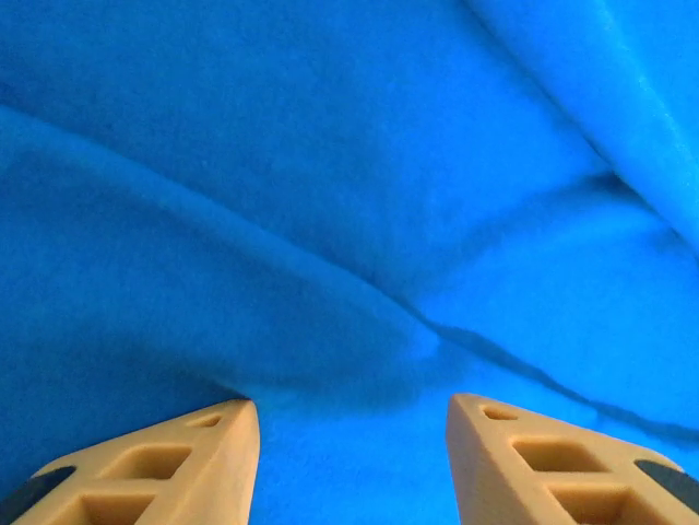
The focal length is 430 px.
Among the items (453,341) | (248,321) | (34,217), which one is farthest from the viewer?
(453,341)

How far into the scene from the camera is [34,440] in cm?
7.9

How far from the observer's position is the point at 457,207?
10.1cm

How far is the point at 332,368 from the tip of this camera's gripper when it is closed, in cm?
1.1

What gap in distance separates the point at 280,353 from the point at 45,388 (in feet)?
0.145

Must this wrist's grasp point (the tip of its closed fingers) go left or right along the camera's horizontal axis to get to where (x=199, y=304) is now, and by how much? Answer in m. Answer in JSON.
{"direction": "left", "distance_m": 0.030}

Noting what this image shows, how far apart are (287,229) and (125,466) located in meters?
0.051

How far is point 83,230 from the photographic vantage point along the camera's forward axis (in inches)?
2.88

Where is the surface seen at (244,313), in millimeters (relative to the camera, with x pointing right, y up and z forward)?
(-21, -11, 90)

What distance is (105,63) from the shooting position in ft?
0.228

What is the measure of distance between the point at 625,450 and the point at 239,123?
0.086 m

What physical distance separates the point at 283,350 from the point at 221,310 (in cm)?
1.7

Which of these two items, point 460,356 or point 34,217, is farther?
point 460,356

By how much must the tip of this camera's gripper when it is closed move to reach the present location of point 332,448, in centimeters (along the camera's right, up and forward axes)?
(-0.4, -1.3, 1.2)

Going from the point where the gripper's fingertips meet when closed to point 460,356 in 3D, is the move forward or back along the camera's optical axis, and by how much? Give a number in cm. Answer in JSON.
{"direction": "forward", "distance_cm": 1.9}

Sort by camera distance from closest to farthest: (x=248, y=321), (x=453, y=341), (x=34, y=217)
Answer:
(x=34, y=217) → (x=248, y=321) → (x=453, y=341)

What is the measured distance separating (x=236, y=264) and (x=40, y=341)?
3.7cm

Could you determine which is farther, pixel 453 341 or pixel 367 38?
pixel 453 341

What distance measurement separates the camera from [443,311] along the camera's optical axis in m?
0.107

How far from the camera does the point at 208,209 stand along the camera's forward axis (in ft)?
0.268

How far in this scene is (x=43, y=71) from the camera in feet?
0.217

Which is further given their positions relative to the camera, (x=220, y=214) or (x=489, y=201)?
(x=489, y=201)

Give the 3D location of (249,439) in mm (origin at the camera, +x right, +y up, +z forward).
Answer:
(-20, -37, 87)

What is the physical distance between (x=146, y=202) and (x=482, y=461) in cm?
7.4

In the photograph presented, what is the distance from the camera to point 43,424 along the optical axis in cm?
7.8

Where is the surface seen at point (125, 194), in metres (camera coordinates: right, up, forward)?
(-0.039, 0.012, 0.075)

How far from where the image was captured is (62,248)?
0.072 metres
